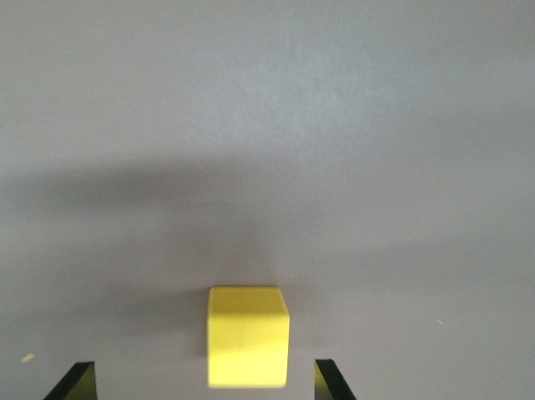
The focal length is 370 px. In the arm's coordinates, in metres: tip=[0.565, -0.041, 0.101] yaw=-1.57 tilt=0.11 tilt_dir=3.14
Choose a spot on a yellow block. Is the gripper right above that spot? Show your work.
Yellow block: at (248, 326)
Where the gripper would land: (213, 280)
Error right in the image ≈ 0.022 m
Error up in the image ≈ -0.013 m
Image right, in the arm's axes = (cos(yaw), sin(yaw)) = (cos(-1.57), sin(-1.57)) = (0.001, -1.000)
Image up, in the arm's axes = (-sin(yaw), cos(yaw)) = (1.000, 0.001)
Move = error right × image right + error up × image up = 0.022 × (0.001, -1.000) + (-0.013) × (1.000, 0.001) = (-0.013, -0.022) m
New position = tip + move = (0.565, -0.041) + (-0.013, -0.022) = (0.552, -0.063) m
Distance to move = √((-0.013)² + (-0.022)²) = 0.026 m
Lined up (within 0.02 m)? 0.026 ≥ 0.02, so no
